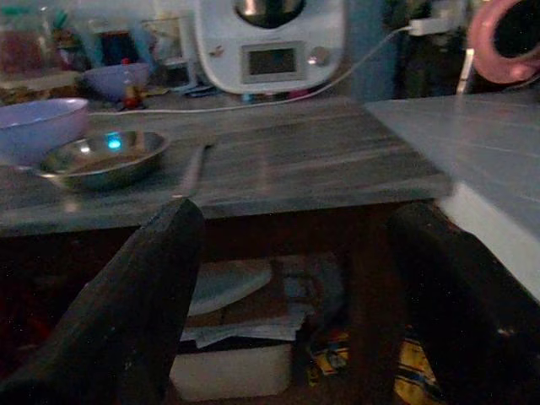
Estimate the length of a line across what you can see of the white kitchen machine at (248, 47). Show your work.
True size ≈ 28.3 cm
Opposite edges: (197, 47), (344, 47)
Apparent size = 344 - 197 = 147 px
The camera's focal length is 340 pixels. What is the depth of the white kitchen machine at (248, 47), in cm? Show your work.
Distance from the camera = focal length * true size / apparent size = 340 * 28.3 / 147 = 65.5 cm
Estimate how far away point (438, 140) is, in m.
0.415
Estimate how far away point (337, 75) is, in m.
0.660
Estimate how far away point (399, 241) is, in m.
0.094
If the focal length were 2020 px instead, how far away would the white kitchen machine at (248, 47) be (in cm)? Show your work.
Distance from the camera = focal length * true size / apparent size = 2020 * 28.3 / 147 = 388.9 cm
